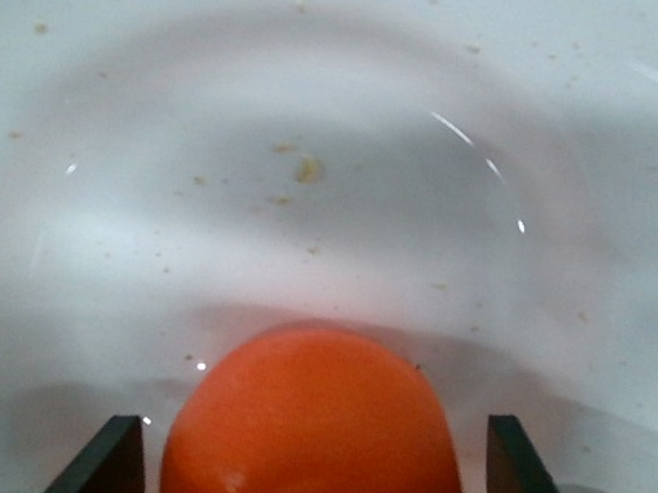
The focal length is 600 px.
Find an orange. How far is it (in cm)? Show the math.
Position in the image: (310, 446)
Edges: (165, 446), (453, 446)
Size in pixels = 453 - 165 = 288 px
Physical size ≈ 6.6 cm
Distance = focal length * physical size / size in pixels = 600 * 6.6 / 288 = 13.8 cm
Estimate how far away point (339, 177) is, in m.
0.148
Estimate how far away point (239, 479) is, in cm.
12.3
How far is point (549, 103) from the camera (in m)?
0.134
